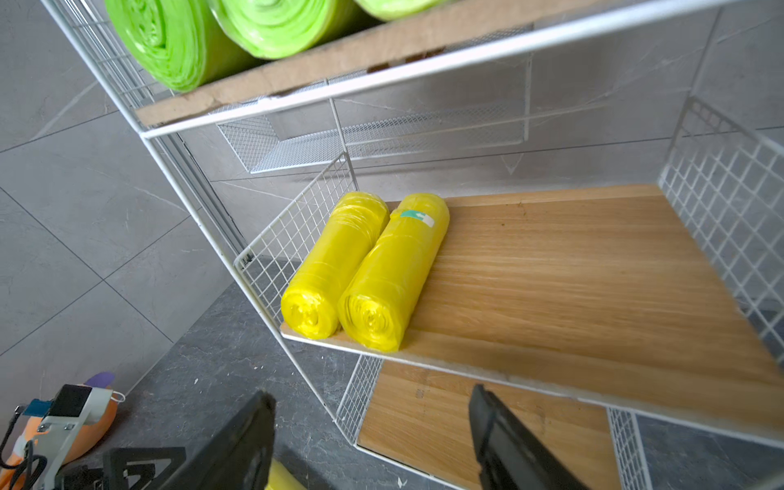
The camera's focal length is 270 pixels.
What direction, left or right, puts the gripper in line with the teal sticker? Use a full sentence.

Relative to the gripper, the teal sticker is on the right.

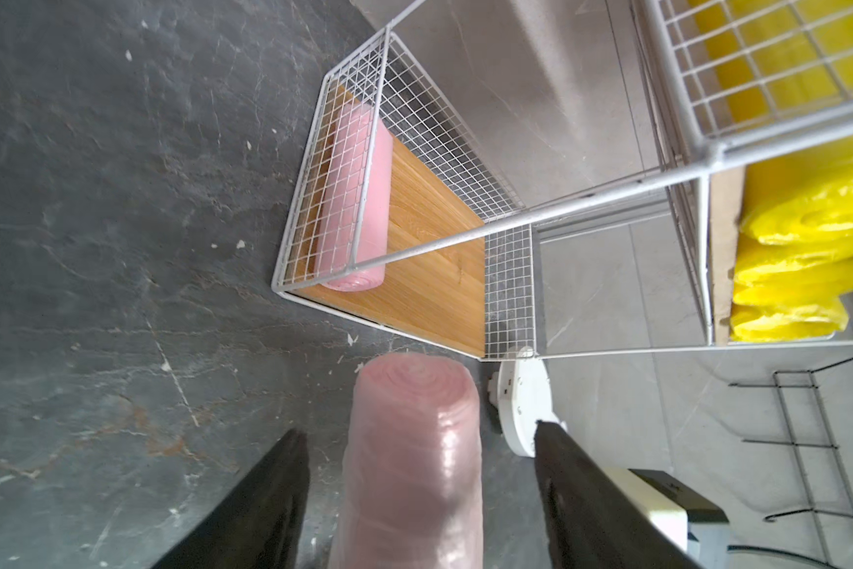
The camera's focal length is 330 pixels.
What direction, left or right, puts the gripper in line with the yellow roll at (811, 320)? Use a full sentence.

Relative to the gripper, the yellow roll at (811, 320) is on the right.

